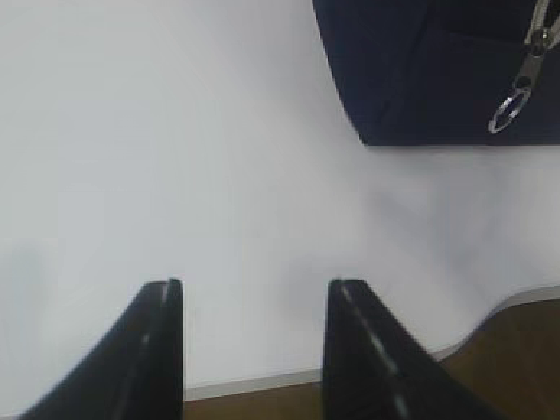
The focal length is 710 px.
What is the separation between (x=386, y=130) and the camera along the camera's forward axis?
39.0 centimetres

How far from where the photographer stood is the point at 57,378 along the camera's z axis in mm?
337

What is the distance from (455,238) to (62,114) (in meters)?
0.24

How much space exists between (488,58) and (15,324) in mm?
262

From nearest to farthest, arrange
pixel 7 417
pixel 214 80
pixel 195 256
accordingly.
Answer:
pixel 7 417
pixel 195 256
pixel 214 80

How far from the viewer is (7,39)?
1.470 ft

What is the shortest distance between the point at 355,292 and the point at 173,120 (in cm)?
32.9

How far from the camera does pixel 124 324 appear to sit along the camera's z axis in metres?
0.10

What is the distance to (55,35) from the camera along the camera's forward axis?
455 millimetres

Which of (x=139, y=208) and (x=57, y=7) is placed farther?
(x=57, y=7)

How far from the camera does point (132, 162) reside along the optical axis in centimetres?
40.7

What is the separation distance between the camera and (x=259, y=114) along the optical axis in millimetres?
437

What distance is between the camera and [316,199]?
1.331ft

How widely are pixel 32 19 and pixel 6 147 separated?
109 millimetres

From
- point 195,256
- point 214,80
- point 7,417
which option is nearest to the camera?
point 7,417

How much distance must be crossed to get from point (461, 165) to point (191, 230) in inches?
6.52

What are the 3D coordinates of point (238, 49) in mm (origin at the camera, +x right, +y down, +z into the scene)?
(-27, -107, 465)

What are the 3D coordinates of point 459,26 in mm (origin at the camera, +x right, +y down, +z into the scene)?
(81, -83, 321)

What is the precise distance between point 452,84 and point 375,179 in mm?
83

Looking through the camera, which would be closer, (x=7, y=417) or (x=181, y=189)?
(x=7, y=417)

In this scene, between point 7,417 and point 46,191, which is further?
point 46,191

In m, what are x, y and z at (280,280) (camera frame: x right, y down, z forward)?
(0.000, 0.037, 0.377)

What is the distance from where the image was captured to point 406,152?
0.43 metres
